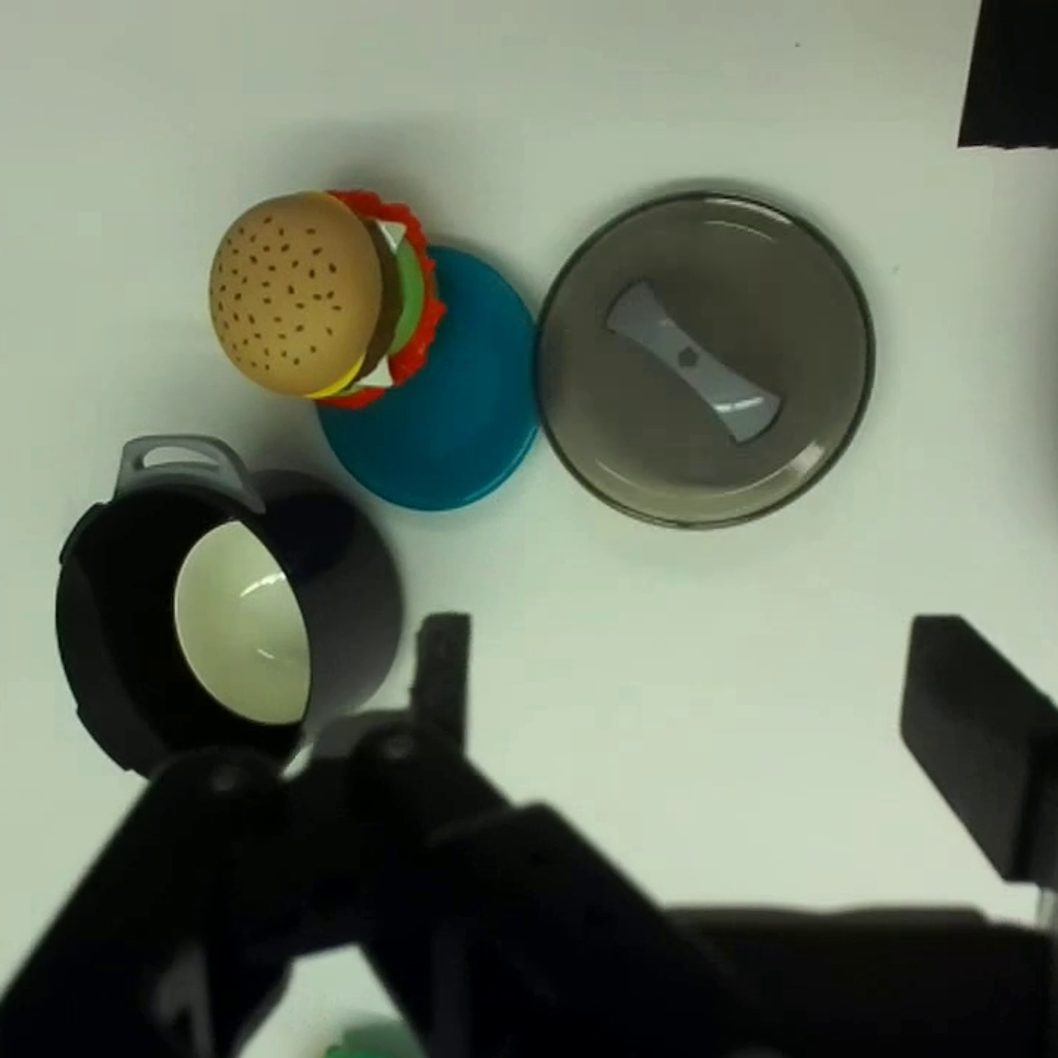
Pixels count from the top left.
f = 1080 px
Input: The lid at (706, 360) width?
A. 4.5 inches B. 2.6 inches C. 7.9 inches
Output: A. 4.5 inches
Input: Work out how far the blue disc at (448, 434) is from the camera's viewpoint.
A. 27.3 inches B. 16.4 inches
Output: B. 16.4 inches
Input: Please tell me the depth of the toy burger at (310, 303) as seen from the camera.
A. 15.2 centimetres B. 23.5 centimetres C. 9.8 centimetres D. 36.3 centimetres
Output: D. 36.3 centimetres
